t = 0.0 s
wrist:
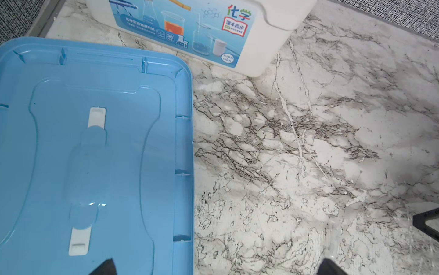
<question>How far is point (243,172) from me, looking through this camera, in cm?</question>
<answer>Approximately 28.9 centimeters.</answer>
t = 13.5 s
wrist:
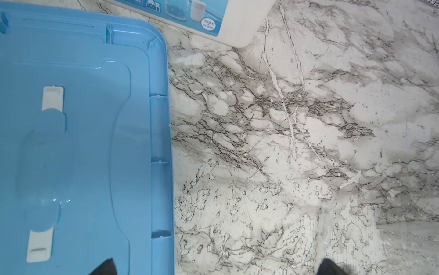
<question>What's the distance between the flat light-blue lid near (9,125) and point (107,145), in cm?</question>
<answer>Somewhere around 9.3 centimeters.</answer>
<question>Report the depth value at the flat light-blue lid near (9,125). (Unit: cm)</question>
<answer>20.4 centimeters from the camera.</answer>
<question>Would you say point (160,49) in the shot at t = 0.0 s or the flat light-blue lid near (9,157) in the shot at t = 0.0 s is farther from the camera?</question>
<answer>Point (160,49) in the shot at t = 0.0 s, I'd say.</answer>
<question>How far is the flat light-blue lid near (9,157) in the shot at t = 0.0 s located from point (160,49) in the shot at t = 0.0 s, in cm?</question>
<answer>Just about 23.2 centimeters.</answer>
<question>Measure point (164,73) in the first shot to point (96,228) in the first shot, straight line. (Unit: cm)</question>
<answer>Best guess: 21.1 centimeters.</answer>
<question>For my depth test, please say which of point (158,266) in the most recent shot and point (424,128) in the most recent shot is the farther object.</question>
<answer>The farther one is point (424,128) in the most recent shot.</answer>
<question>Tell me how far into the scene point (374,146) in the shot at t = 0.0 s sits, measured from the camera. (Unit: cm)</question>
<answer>That's 35.7 centimeters.</answer>
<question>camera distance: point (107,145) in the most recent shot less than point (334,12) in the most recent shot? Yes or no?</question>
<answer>yes</answer>
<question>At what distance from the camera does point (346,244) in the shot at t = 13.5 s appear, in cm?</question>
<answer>Its depth is about 26.7 centimeters.</answer>
